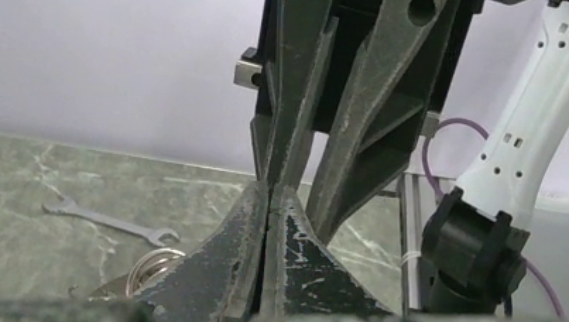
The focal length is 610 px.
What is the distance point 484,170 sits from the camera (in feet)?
1.734

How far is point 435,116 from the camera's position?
21.7 cm

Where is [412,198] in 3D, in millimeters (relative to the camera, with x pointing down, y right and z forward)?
(49, 172, 817)

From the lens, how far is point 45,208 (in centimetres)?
73.0

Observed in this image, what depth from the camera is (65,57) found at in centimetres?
85.5

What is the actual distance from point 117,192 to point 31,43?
0.869 ft

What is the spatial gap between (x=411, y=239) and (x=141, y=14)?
0.455 metres

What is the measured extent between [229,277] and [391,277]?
617mm

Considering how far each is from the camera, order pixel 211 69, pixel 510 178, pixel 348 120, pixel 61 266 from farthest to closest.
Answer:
1. pixel 211 69
2. pixel 61 266
3. pixel 510 178
4. pixel 348 120

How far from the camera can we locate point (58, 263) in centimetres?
65.1

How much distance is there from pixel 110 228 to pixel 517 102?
461mm

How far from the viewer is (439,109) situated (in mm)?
216

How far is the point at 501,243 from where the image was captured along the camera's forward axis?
51.0 centimetres

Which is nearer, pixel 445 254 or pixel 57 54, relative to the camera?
pixel 445 254

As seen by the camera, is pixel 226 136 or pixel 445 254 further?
pixel 226 136

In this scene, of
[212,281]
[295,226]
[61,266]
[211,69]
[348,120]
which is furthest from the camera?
[211,69]

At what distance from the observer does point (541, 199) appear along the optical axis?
2.767 ft

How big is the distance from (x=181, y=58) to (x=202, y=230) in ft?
0.823

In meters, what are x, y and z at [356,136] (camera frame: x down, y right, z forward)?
(-0.007, 0.020, 0.166)

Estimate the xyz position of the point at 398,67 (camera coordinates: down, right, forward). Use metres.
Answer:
(-0.027, 0.032, 0.170)

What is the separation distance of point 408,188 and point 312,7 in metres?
0.681

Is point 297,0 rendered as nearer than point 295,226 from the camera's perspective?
No

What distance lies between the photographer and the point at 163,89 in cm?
85.8
